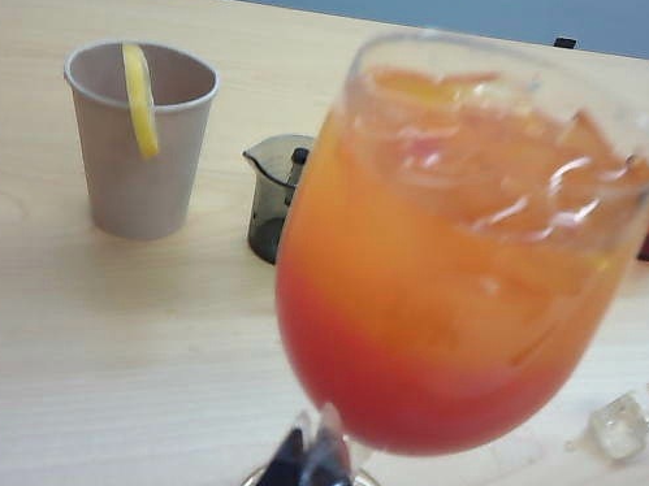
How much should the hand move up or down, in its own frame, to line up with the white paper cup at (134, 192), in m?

It's 0.062m down in the gripper's frame.

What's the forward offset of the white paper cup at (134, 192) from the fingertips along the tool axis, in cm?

Approximately 21.6cm.

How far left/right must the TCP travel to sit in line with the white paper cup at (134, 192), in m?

0.116m to the left, approximately.

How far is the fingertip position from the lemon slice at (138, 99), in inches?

Distance is 7.9in.

